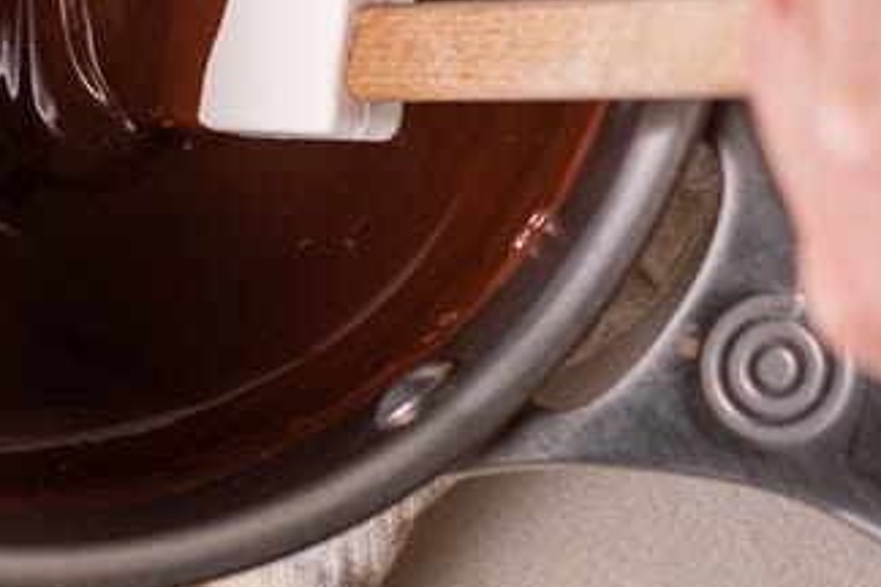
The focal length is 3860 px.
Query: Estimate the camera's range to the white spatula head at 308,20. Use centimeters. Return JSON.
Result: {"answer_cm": 53.4}
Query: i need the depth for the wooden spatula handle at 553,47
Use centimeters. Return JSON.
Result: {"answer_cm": 48.9}
